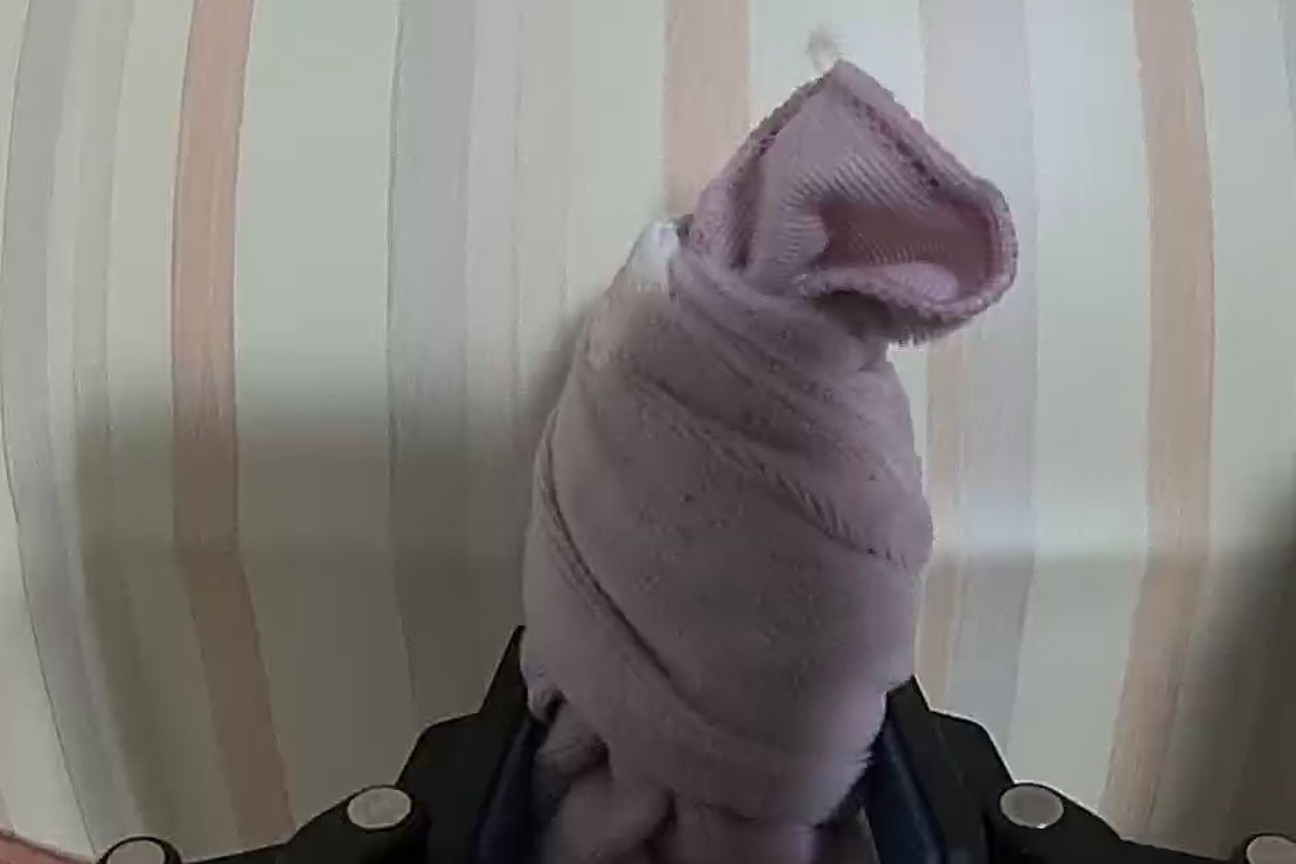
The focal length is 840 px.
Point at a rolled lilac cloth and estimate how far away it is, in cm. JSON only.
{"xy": [731, 536], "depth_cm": 8.1}
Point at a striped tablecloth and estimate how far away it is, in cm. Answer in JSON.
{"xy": [170, 180], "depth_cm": 10.4}
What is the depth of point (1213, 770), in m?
0.123
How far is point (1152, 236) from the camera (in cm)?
11.0
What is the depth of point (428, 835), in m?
0.070
